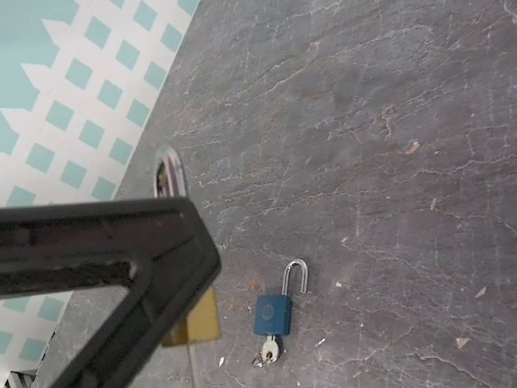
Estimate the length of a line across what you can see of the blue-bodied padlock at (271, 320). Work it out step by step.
Real size ≈ 7.4 cm
Opposite edges: (254, 364), (296, 259)
Size in pixels = √((296 - 254)² + (364 - 259)²) = 113 px
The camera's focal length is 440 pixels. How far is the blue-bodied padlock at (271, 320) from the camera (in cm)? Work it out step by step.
Depth = focal length × real size / size in pixels = 440 × 7.4 / 113 = 28.8 cm
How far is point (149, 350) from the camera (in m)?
0.08
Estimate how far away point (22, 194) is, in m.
0.59
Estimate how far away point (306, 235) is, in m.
0.31
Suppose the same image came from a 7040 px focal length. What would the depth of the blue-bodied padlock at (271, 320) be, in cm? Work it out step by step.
Depth = focal length × real size / size in pixels = 7040 × 7.4 / 113 = 461.0 cm
